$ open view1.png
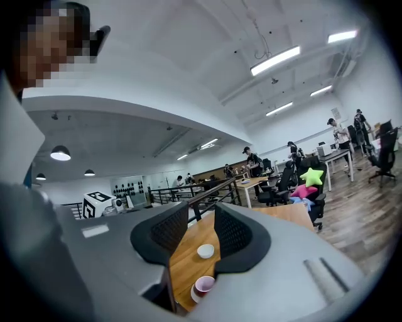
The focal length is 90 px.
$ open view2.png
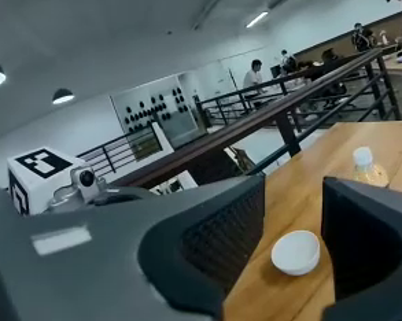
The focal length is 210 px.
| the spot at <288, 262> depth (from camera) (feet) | 1.4 |
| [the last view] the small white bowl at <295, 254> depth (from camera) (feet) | 1.4 |
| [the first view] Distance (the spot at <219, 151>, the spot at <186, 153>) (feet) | 8.0 |
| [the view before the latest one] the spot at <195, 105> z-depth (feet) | 5.8 |
